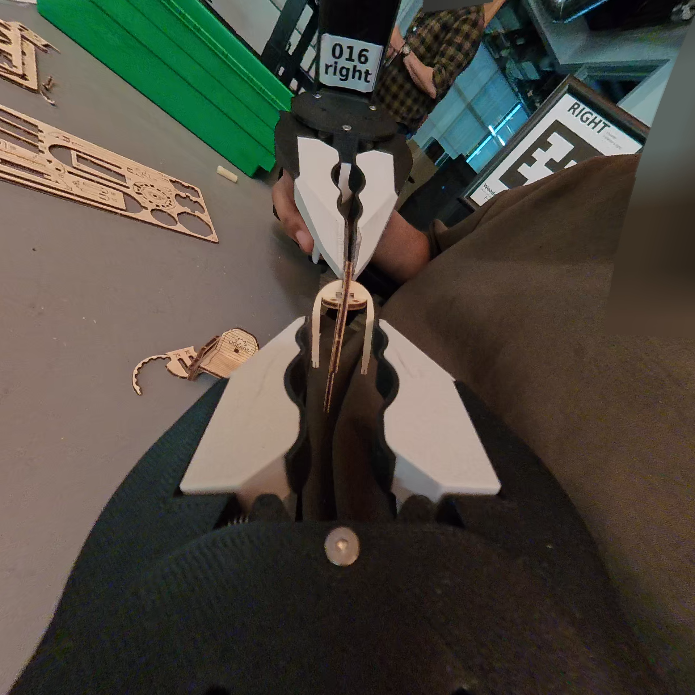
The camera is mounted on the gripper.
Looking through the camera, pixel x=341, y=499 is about 18.2 centimetres away.
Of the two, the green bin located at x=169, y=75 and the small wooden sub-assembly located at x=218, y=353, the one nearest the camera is the small wooden sub-assembly.
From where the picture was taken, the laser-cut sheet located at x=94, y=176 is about 24.2 centimetres away.
